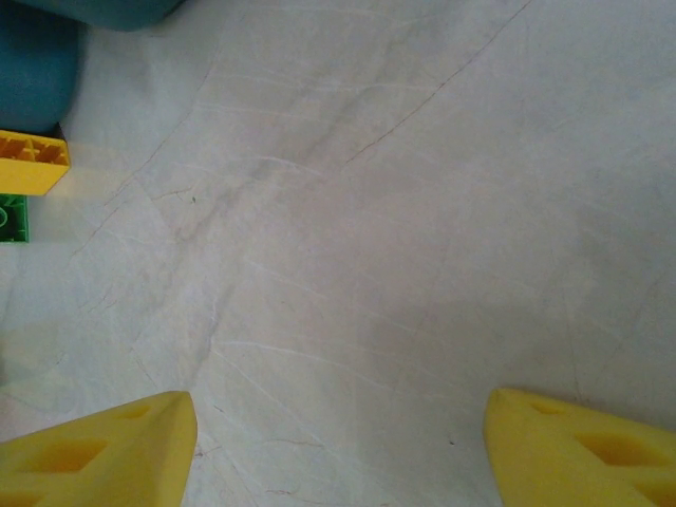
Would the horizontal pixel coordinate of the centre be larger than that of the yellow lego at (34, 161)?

yes

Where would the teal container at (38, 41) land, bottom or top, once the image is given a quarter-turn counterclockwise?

bottom

